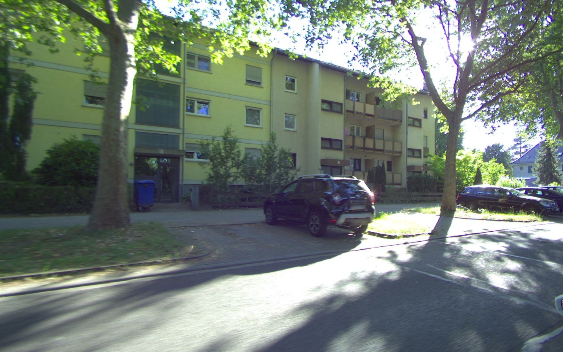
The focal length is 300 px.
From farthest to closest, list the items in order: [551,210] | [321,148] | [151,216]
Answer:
[321,148], [551,210], [151,216]

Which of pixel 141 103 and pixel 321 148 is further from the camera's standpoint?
pixel 321 148

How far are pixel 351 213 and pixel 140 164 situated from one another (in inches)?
587

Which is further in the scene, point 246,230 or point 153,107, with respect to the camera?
point 153,107

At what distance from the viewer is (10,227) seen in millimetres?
7538

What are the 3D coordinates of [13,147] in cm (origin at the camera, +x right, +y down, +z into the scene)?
(-1071, -108, 1189)

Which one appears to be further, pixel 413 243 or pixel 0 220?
pixel 0 220

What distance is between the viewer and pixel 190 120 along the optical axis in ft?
60.5

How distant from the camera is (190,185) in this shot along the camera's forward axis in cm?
1492

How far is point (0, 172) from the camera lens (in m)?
10.9

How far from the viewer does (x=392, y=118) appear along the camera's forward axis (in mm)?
26989

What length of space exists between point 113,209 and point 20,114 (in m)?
8.64

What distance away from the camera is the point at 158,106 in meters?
16.3

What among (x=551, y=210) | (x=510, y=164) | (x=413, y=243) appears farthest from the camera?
(x=510, y=164)

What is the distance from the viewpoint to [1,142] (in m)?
10.9

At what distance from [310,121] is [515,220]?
45.7 ft

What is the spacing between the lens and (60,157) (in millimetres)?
11461

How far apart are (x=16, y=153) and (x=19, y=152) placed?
0.36ft

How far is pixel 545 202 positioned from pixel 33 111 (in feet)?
83.4

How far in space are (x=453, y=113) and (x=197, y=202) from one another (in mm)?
13007

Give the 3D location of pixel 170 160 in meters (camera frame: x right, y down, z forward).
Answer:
(-7.01, -0.91, 18.84)

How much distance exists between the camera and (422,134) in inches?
1200

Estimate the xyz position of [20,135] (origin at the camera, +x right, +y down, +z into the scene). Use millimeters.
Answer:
(-10585, -1570, 12063)
